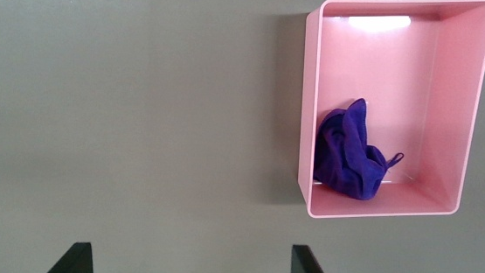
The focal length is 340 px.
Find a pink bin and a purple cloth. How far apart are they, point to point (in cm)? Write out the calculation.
Pink bin: at (412, 57), depth: about 56.1 cm
Purple cloth: at (350, 166), depth: about 52.9 cm
Offset across the image: about 21.4 cm
Depth offset = 56.1 - 52.9 = 3.2 cm
Total distance = sqrt(offset across the image^2 + depth offset^2) = sqrt(21.4^2 + 3.2^2) = 21.6 cm
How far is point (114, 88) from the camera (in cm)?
56.6
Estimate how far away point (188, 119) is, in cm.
58.2
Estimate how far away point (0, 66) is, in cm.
55.3
